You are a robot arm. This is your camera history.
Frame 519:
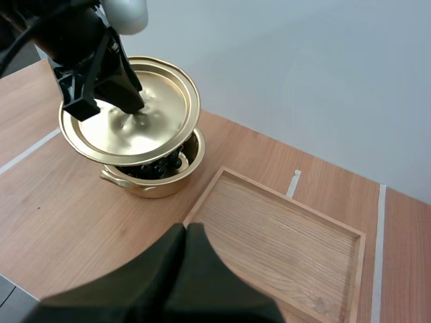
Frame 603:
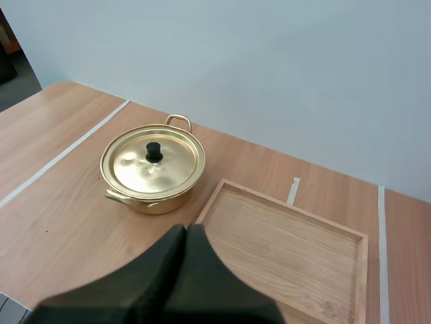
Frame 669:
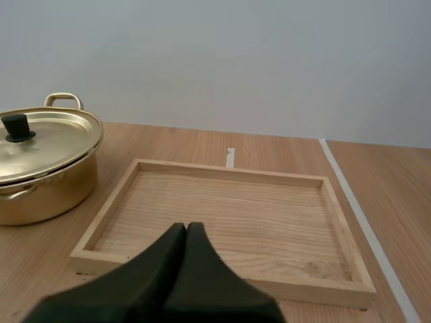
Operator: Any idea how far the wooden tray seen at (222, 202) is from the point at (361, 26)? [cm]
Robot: 31.8
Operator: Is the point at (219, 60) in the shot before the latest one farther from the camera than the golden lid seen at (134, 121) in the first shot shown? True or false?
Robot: True
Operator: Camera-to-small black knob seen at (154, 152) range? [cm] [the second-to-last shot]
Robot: 40.7
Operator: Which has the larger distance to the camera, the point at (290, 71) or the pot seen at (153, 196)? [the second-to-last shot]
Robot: point at (290, 71)
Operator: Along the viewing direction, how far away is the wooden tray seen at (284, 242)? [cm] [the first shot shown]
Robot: 39.9
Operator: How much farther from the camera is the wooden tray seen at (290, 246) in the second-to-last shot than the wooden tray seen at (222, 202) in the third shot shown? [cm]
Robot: 9.8
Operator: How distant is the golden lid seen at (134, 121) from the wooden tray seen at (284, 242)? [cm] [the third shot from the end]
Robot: 27.9
